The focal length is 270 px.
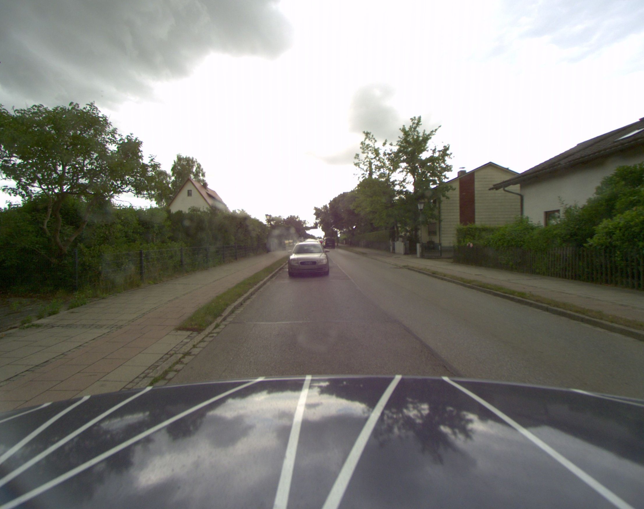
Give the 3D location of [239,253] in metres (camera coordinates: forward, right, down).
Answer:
(19.88, -6.33, -0.11)

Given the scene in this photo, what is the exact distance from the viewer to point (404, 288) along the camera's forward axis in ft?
29.2

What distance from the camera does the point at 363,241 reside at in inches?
1755

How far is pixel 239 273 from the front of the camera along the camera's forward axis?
39.8ft

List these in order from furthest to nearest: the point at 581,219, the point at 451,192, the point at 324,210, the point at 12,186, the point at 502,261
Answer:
1. the point at 324,210
2. the point at 451,192
3. the point at 502,261
4. the point at 581,219
5. the point at 12,186

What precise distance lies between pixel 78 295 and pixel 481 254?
15.2 meters

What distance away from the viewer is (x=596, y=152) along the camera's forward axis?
12262 mm

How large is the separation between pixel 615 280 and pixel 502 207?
881 inches

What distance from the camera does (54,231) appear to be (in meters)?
7.58

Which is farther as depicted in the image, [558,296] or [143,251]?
[143,251]

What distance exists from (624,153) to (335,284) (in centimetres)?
1181

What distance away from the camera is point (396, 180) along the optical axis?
2467 centimetres

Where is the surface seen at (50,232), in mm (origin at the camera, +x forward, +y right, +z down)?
(7406, -8006, -651)

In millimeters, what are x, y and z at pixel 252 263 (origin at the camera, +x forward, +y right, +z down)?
(17281, -4605, 549)

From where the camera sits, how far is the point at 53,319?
4877 millimetres

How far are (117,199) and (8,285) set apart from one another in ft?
13.6

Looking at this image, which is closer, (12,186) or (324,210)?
(12,186)

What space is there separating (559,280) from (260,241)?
2163 centimetres

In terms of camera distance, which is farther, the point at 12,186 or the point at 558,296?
the point at 558,296

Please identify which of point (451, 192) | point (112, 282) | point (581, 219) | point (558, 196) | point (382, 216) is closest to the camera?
point (112, 282)

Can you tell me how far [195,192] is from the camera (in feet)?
109

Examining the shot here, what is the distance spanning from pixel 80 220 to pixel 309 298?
641 centimetres

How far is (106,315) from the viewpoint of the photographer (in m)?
5.44
